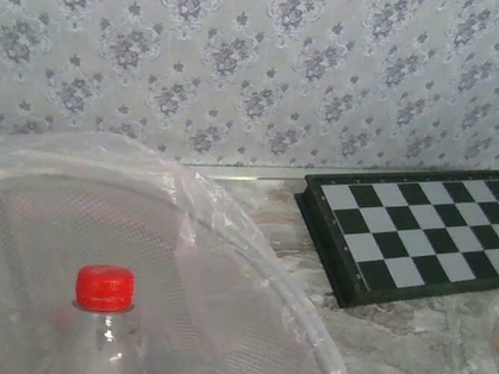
Does the red cap @ (105, 286) measure wider than 1 centimeter?
A: No B: Yes
=> B
Picture the camera frozen in place: which way must the red cap @ (105, 286) move to reach the horizontal centre of the image?
A: left B: right
=> B
